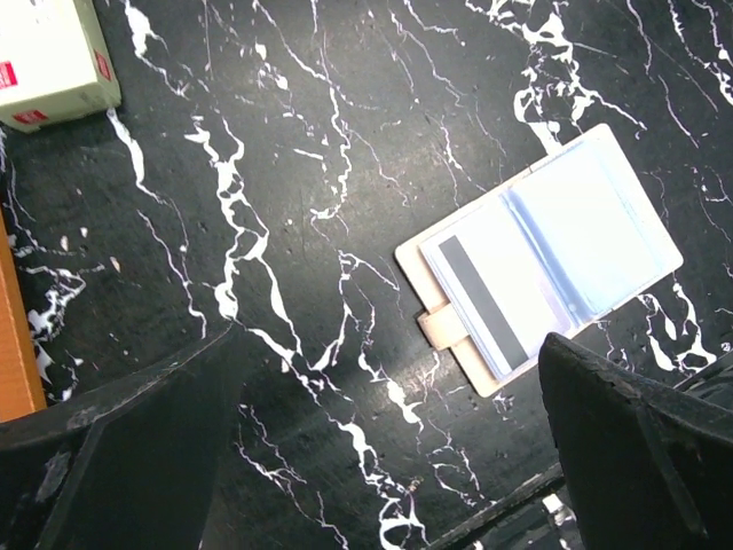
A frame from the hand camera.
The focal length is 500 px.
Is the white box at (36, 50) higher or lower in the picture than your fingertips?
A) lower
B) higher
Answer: B
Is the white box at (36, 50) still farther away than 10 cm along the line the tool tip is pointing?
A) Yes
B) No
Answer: A
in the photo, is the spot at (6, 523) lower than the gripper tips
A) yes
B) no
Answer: A
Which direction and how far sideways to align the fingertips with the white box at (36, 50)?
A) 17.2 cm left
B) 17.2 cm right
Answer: A
